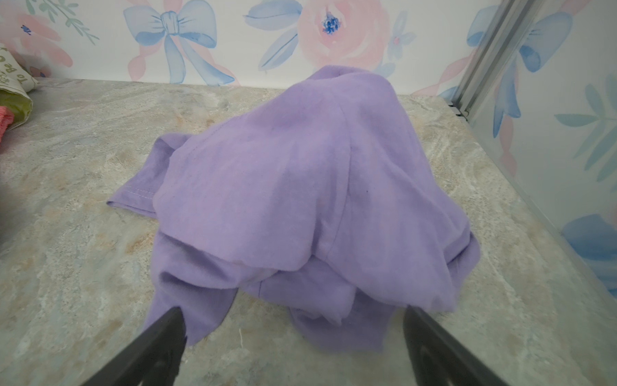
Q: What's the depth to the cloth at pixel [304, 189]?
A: approx. 132 millimetres
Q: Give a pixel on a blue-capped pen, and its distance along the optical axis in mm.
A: not in view
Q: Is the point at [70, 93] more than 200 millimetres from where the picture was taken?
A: yep
